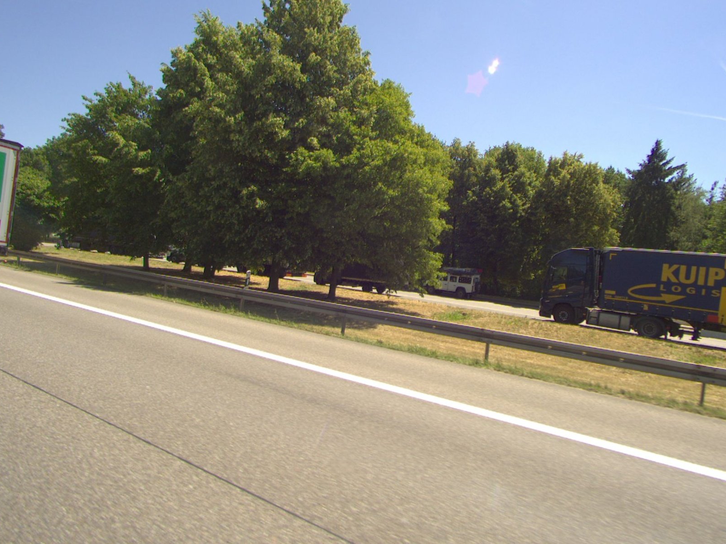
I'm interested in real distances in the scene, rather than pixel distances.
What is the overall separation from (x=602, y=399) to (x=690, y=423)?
1.32 m

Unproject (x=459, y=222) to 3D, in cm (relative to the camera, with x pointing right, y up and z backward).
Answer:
(891, 438, -4105)

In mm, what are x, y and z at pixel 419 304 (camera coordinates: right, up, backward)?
(3237, -1793, -25098)

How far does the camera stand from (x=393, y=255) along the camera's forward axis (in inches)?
914

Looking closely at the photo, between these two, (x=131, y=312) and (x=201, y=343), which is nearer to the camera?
(x=201, y=343)

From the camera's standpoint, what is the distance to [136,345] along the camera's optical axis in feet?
24.6

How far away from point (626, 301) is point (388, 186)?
12246 mm

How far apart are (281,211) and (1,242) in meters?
12.4

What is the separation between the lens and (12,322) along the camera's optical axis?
8.23 m

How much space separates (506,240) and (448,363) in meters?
30.8

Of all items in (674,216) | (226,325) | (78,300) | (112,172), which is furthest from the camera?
(674,216)

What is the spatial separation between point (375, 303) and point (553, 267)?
9.58 metres

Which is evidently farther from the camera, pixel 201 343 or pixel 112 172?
pixel 112 172

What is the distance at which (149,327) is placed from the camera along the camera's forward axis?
30.9ft

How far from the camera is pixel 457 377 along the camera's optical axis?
7.98 meters

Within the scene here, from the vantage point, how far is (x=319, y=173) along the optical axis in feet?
59.4

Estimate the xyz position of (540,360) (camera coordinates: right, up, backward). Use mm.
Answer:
(5669, -2732, -14002)

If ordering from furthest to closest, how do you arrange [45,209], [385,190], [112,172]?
[45,209] → [112,172] → [385,190]

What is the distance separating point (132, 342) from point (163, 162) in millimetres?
18468

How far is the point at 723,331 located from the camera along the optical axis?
18.4 meters

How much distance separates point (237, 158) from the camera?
66.2 feet

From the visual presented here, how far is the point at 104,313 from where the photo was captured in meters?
11.0

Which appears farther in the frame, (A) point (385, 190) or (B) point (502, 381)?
(A) point (385, 190)
